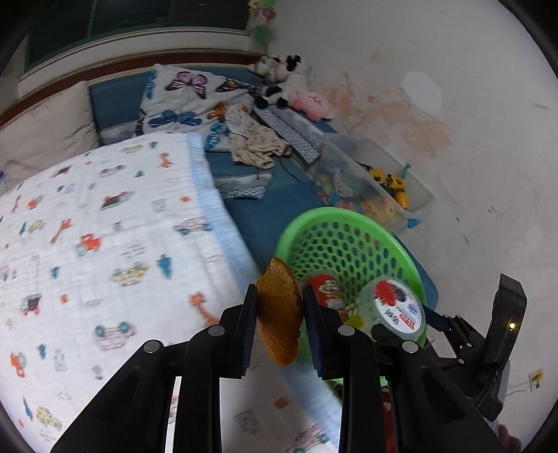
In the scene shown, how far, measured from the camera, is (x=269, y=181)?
0.83m

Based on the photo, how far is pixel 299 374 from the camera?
185mm

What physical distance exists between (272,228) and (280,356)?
1.969 ft

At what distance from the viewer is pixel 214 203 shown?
0.30 m

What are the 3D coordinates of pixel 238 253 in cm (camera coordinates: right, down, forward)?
(-4.8, 1.9, 25.7)

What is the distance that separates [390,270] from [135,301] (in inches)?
15.78

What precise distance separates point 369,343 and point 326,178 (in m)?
0.79

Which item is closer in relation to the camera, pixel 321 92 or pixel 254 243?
pixel 254 243

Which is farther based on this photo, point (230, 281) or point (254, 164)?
point (254, 164)

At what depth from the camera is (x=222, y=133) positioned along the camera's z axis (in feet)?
2.91

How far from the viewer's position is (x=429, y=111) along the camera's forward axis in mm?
567

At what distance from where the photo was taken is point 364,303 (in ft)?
0.67

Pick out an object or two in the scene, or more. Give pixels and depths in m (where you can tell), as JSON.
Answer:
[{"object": "printed white bed cover", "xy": [104, 223], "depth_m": 0.225}, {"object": "stained white wall", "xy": [453, 87]}, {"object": "butterfly-print pillow", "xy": [181, 101], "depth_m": 0.787}]

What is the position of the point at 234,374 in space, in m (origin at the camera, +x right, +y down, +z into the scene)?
(-0.015, 0.049, 0.064)

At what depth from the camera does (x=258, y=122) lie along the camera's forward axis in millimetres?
1062

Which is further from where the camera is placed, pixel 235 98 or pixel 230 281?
pixel 235 98

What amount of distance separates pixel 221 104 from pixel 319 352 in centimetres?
112.1

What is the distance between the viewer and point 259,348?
19.4cm
